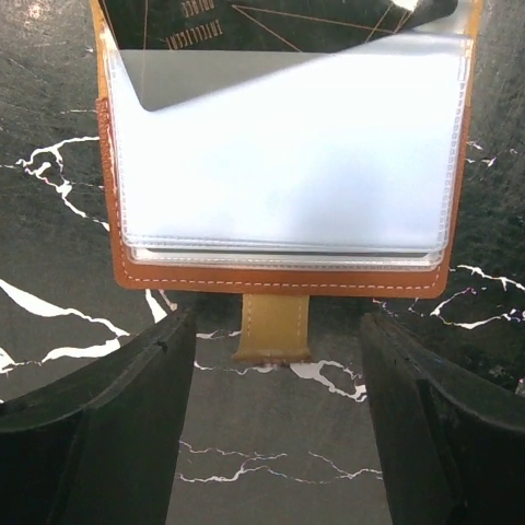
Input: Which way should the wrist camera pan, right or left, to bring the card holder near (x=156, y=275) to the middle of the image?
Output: left
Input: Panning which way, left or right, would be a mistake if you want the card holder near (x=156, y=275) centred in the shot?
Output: right
